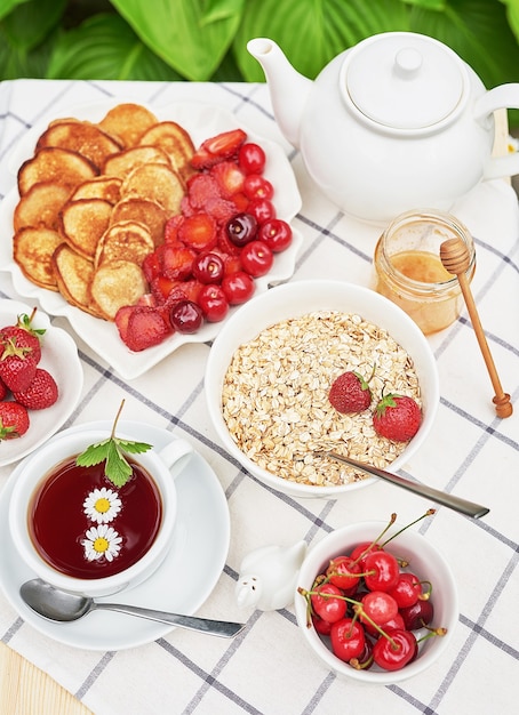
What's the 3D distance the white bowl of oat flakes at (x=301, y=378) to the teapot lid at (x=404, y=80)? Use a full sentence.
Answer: The real-world distance between the white bowl of oat flakes at (x=301, y=378) and the teapot lid at (x=404, y=80) is approximately 21 centimeters.
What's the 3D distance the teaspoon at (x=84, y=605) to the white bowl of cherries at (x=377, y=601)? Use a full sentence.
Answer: The real-world distance between the teaspoon at (x=84, y=605) and the white bowl of cherries at (x=377, y=601) is approximately 19 centimeters.
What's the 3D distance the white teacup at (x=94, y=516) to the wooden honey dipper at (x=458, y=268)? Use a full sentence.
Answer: The real-world distance between the white teacup at (x=94, y=516) and the wooden honey dipper at (x=458, y=268) is approximately 28 centimeters.
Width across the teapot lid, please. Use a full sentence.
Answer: Width-wise, the teapot lid comes in at 8 centimeters.
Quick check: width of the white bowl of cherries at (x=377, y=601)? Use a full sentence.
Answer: The white bowl of cherries at (x=377, y=601) is roughly 10 centimeters across.
